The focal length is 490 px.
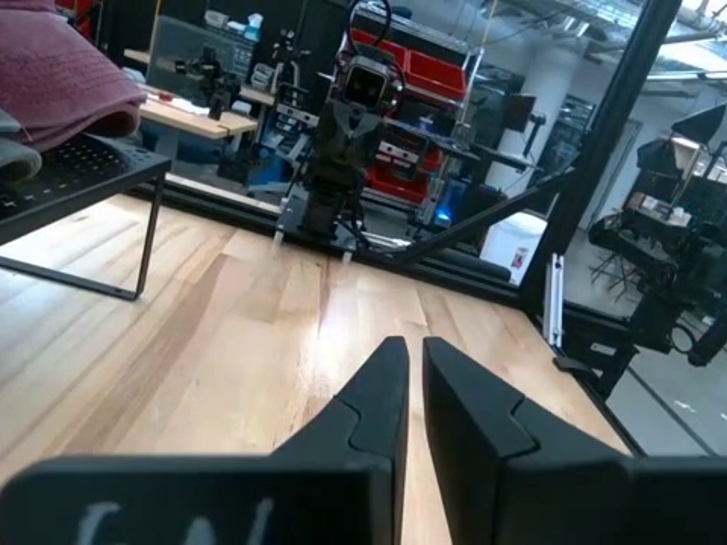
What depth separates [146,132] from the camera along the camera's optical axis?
7.815 ft

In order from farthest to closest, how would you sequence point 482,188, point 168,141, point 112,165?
point 482,188, point 168,141, point 112,165

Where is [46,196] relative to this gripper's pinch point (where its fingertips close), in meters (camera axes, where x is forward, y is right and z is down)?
(0.165, -0.188, -0.063)

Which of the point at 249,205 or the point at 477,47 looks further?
the point at 477,47

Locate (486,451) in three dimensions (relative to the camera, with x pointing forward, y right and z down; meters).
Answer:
(0.065, 0.017, 0.024)

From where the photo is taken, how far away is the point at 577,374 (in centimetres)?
62.9

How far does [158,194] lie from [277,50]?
11.799 ft

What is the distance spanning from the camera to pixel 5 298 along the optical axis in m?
0.409

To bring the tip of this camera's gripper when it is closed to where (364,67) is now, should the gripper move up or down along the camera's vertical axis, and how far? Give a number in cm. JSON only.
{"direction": "up", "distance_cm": 25.5}

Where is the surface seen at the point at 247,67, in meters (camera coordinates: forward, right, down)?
(3.467, -0.815, -1.443)

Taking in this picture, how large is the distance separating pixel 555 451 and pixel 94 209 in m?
0.696

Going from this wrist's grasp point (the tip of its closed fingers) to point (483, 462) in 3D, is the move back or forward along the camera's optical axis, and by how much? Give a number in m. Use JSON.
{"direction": "back", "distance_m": 0.042}

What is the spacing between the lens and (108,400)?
339 millimetres

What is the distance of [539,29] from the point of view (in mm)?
4513

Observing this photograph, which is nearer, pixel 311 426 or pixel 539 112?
pixel 311 426

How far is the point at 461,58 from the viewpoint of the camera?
488.7 cm

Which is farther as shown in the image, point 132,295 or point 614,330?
point 614,330

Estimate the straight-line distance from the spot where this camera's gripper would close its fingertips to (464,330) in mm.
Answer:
561

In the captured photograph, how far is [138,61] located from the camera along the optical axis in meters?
3.351

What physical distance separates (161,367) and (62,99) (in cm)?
20.2

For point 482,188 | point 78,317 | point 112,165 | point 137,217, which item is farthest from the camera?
point 482,188

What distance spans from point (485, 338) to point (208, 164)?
246.7cm

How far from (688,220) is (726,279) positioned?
0.380 feet

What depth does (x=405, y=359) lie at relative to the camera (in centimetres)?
9.2

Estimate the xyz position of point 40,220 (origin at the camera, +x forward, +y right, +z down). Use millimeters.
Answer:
(256, -168, -27)

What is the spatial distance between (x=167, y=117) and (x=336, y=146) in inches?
65.87

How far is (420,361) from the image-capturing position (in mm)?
538
